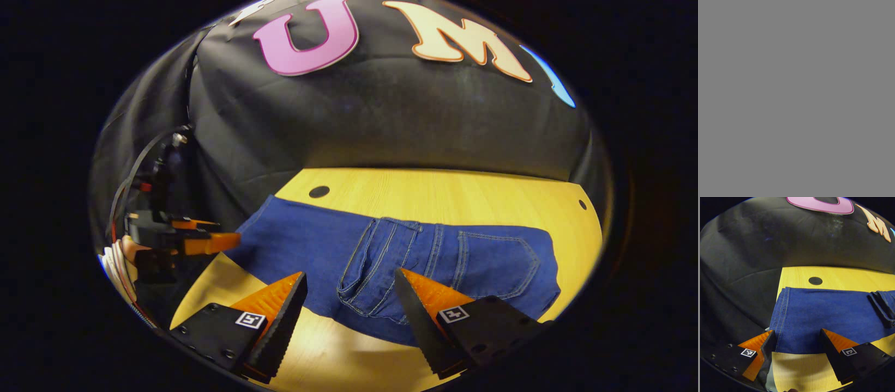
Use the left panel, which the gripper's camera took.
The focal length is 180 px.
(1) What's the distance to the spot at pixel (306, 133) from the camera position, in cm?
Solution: 49.8
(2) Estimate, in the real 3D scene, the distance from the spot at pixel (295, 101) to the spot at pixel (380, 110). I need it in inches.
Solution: 9.7
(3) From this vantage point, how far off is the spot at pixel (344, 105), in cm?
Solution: 40.1
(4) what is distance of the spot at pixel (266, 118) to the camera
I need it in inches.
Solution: 18.7
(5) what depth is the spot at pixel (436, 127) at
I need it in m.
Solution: 0.376
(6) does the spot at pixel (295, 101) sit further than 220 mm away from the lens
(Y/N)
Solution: Y.
